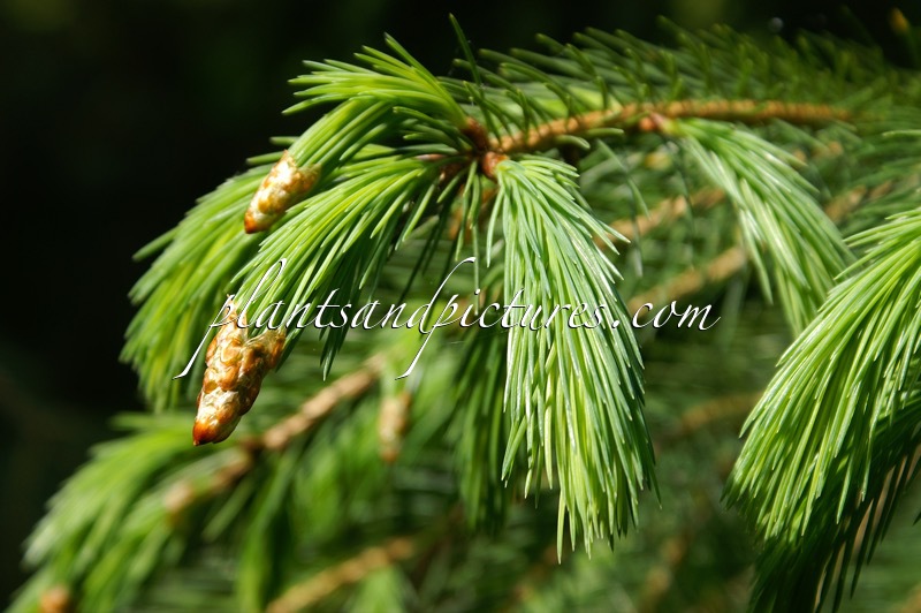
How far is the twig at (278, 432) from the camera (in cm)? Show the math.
Endpoints: (165, 509), (381, 370)
True span ~ 6.1 cm
Span in the image = sqrt((381 - 165)**2 + (509 - 370)**2) = 257 px
Focal length ~ 2680 px
Depth = focal length * true span / span in the image = 2680 * 6.1 / 257 = 63.6 cm
